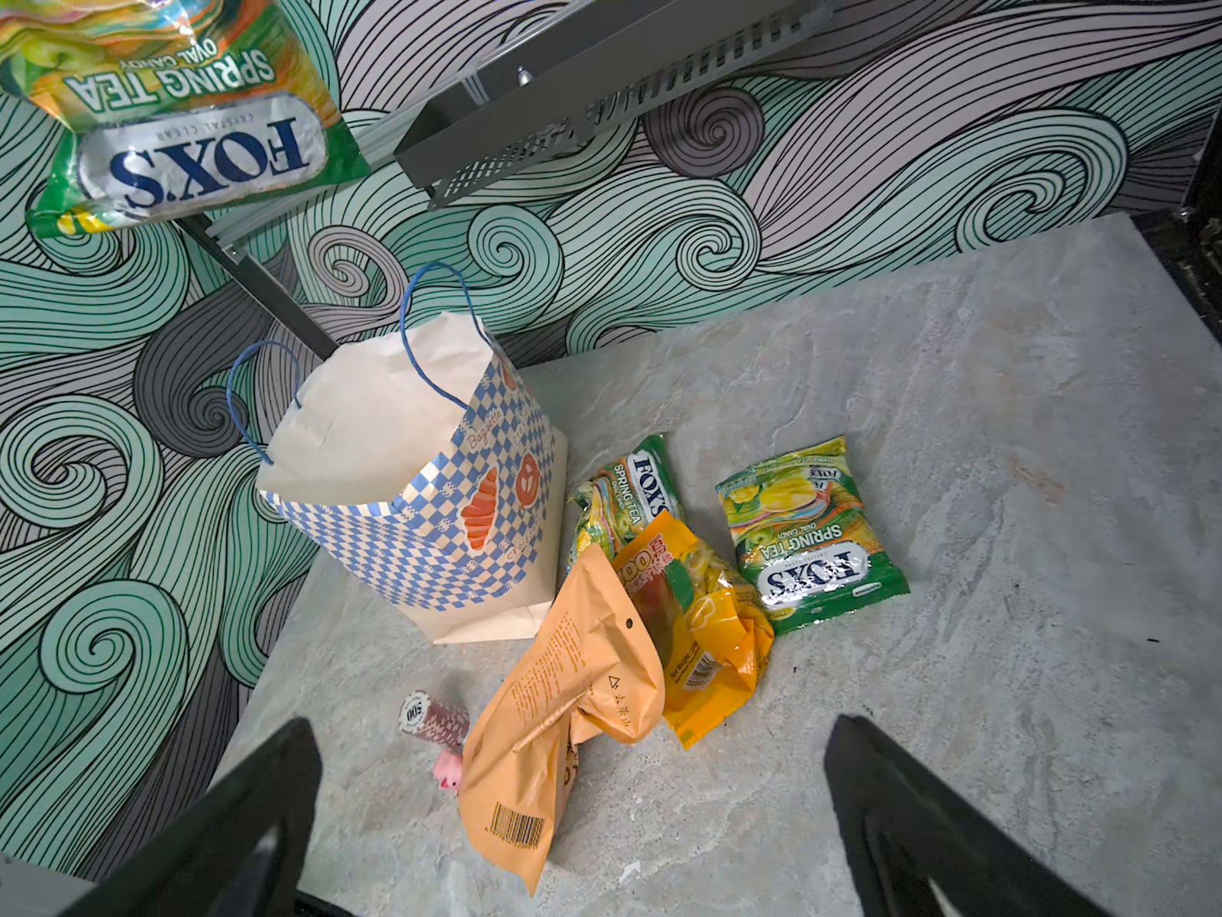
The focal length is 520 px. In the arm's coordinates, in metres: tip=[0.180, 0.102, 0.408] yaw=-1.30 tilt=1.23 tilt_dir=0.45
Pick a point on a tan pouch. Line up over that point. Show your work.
Tan pouch: at (583, 685)
Spot straight below the gripper: (814, 882)
Gap right in the picture ≈ -0.128 m
Gap up in the picture ≈ 0.115 m
Picture right, in the arm's axes = (cos(yaw), sin(yaw)) = (cos(-1.30), sin(-1.30)) = (0.267, -0.964)
Picture up, in the arm's axes = (-sin(yaw), cos(yaw)) = (0.964, 0.267)
Move = gap right * picture right + gap up * picture up = -0.128 * (0.267, -0.964) + 0.115 * (0.964, 0.267) = (0.077, 0.154) m
Target = tip + move = (0.180, 0.102) + (0.077, 0.154) = (0.257, 0.256) m
Distance to move = sqrt(0.077^2 + 0.154^2) = 0.172 m
Already lined up (within 0.02 m)? 0.172 >= 0.02, so no
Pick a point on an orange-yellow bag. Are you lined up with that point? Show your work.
Orange-yellow bag: at (696, 600)
Spot straight below the gripper: (814, 882)
Gap right in the picture ≈ -0.037 m
Gap up in the picture ≈ 0.185 m
Picture right, in the arm's axes = (cos(yaw), sin(yaw)) = (cos(-1.30), sin(-1.30)) = (0.267, -0.964)
Picture up, in the arm's axes = (-sin(yaw), cos(yaw)) = (0.964, 0.267)
Move = gap right * picture right + gap up * picture up = -0.037 * (0.267, -0.964) + 0.185 * (0.964, 0.267) = (0.168, 0.085) m
Target = tip + move = (0.180, 0.102) + (0.168, 0.085) = (0.348, 0.187) m
Distance to move = sqrt(0.168^2 + 0.085^2) = 0.188 m
Lined up (within 0.02 m)? 0.188 >= 0.02, so no
